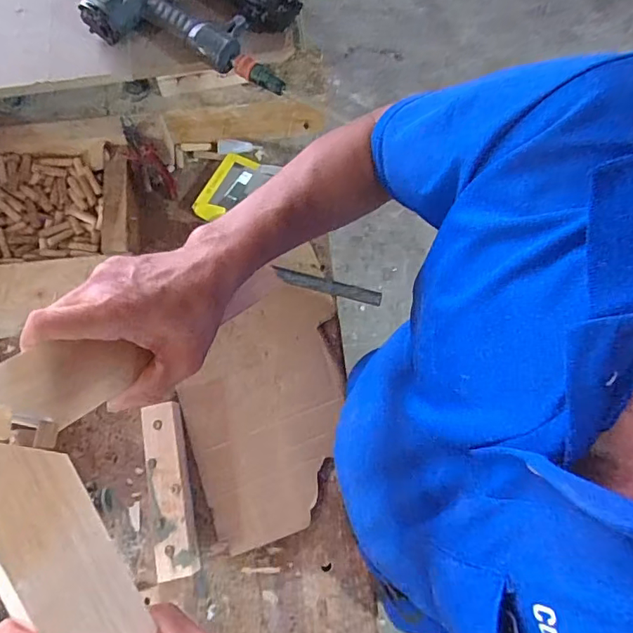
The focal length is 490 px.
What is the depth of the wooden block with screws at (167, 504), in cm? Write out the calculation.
Opposite edges: (158, 405), (179, 579)
Real span ≈ 22.9 cm
Span in the image = √((179 - 158)² + (579 - 405)²) = 175 px
Depth = focal length × real span / span in the image = 490 × 22.9 / 175 = 64.1 cm
